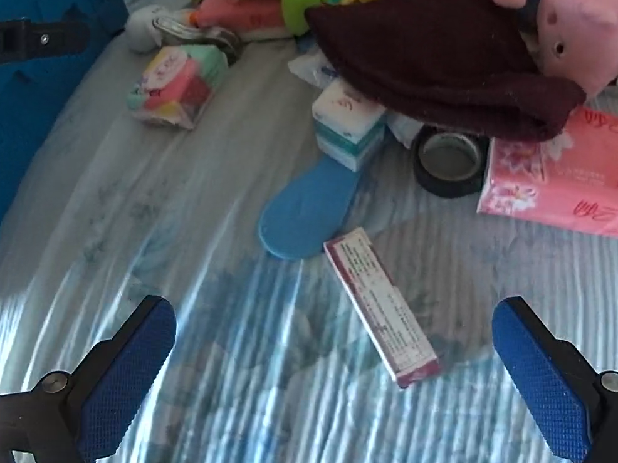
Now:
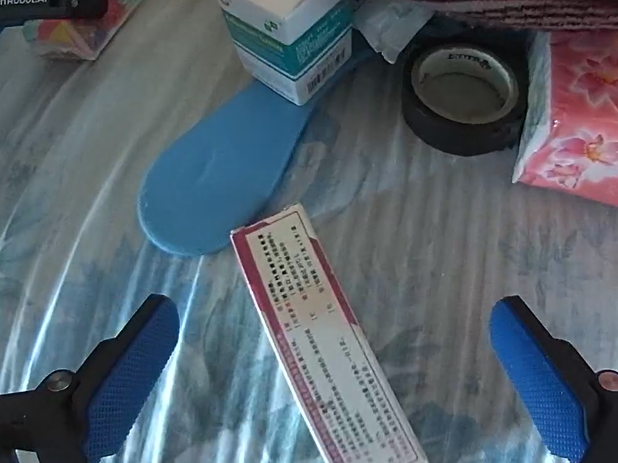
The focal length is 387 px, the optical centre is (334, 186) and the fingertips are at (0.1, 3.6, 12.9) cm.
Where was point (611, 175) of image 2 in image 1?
[529, 206]
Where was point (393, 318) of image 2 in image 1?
[413, 288]
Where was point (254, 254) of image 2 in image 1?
[339, 254]
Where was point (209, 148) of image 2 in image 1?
[303, 196]
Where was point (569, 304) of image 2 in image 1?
[512, 279]
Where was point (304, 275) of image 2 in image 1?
[367, 263]
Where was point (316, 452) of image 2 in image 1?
[376, 359]
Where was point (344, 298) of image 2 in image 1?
[389, 274]
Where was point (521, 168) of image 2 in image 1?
[480, 204]
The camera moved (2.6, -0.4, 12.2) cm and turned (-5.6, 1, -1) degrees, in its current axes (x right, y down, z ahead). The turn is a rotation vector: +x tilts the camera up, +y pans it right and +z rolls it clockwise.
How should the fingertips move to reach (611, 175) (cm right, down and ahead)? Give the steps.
In image 1: (529, 206)
Lens distortion: too large to triangulate
Depth by eye ≈ 11.0 cm
Right of the camera ≈ 9.7 cm
Down from the camera ≈ -0.4 cm
Offset = (right, down, depth) - fingertips = (9.7, -0.4, 11.0) - (0.1, 3.6, 12.9) = (9.6, -4.0, -1.9) cm
Between the fingers? no
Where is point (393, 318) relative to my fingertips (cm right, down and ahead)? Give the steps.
In image 1: (413, 288)
Lens distortion: small
With the camera's turn undone = (413, 288) rotated by (5.6, -1, 1) degrees = (403, 249)
Shift in y = 249 - 318 = -69 px
Pixels from centre = 249 - 186 = 63 px
Depth = (focal length × move down - pixels from centre × move ahead) / shift = (387 × (-0.4) - 63 × 12.2) / (-69) = (-154.8 - 768.6) / (-69) = -923.4 / (-69) = 13.4 cm
Right of the camera ≈ 2.1 cm
Down from the camera ≈ 4.8 cm
Offset = (right, down, depth) - fingertips = (2.1, 4.8, 13.4) - (0.1, 3.6, 12.9) = (2.0, 1.2, 0.5) cm
Between the fingers? maybe
